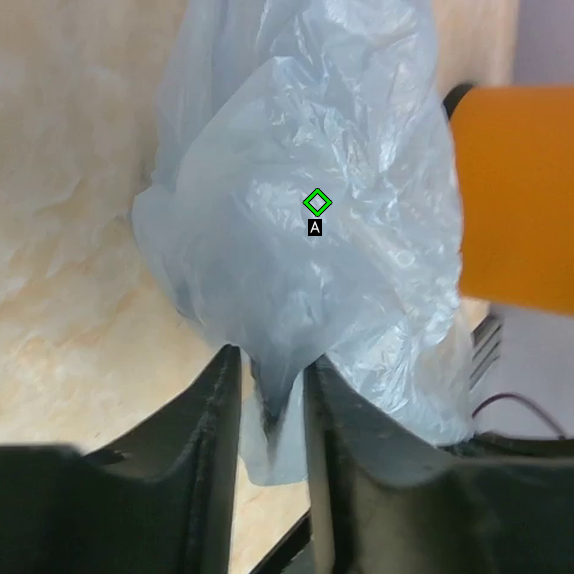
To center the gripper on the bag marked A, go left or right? right
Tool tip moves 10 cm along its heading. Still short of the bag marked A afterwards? no
